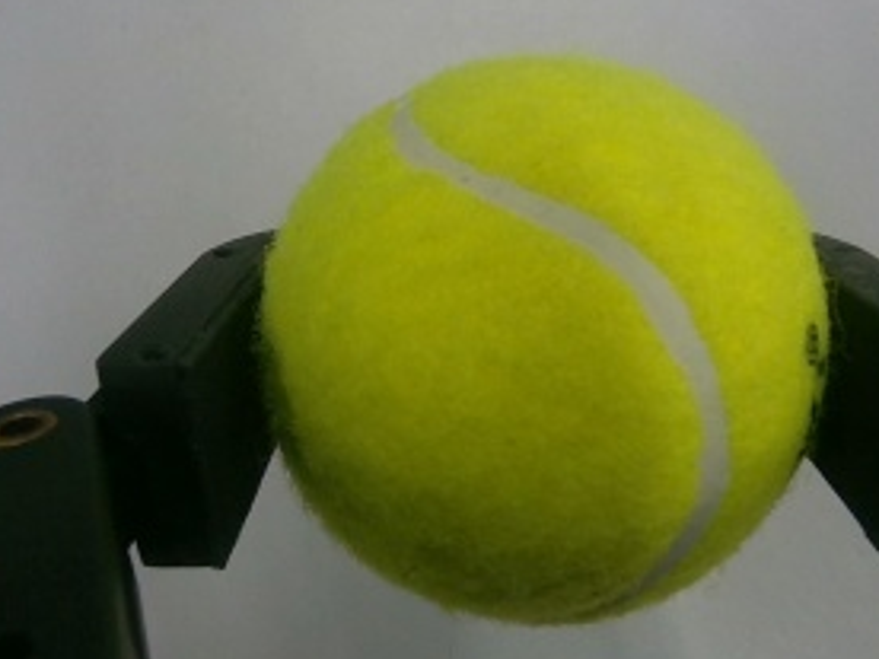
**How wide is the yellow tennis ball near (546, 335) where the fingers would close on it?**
The width of the yellow tennis ball near (546, 335) is 6.5cm.

